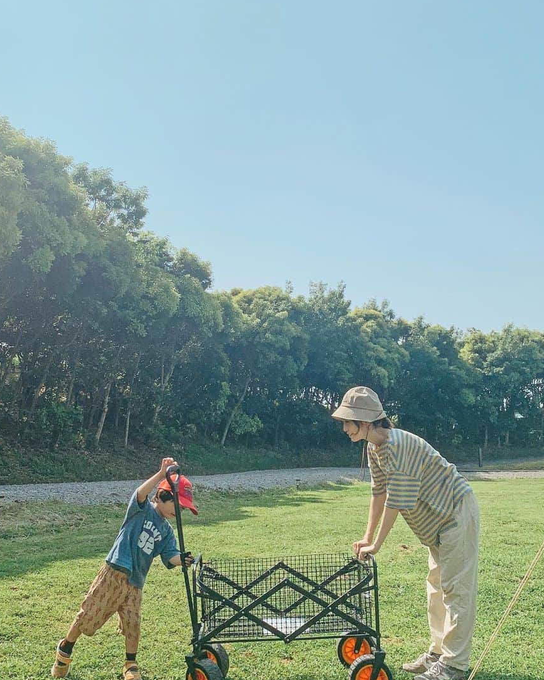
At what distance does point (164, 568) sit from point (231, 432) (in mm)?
26821

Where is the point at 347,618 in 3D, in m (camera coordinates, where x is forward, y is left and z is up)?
(4.09, -0.52, -1.92)

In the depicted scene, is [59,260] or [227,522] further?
[59,260]

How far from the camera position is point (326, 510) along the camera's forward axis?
15.7 m

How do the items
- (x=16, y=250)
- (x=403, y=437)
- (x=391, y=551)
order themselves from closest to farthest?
(x=403, y=437) → (x=391, y=551) → (x=16, y=250)

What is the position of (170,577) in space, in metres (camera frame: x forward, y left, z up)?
(7.54, 1.29, -3.01)

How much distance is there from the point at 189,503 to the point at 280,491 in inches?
706

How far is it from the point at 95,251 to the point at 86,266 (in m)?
0.62

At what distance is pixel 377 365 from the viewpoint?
38281 millimetres

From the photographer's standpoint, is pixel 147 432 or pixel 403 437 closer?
pixel 403 437

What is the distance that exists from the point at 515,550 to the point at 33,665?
24.6 ft

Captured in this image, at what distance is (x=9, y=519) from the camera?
492 inches

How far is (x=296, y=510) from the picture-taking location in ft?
51.7

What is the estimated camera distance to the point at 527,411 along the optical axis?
46.9 m

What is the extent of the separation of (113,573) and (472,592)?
8.47 ft

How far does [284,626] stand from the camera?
4.26m

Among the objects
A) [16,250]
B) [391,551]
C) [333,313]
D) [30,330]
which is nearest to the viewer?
[391,551]

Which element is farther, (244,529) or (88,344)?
(88,344)

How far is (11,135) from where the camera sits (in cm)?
1781

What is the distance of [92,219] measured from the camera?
69.6 ft

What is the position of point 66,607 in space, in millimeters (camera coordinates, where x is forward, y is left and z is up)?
(6174, 2123, -2769)

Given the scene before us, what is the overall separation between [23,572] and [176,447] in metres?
22.6

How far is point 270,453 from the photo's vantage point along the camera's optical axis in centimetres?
3508
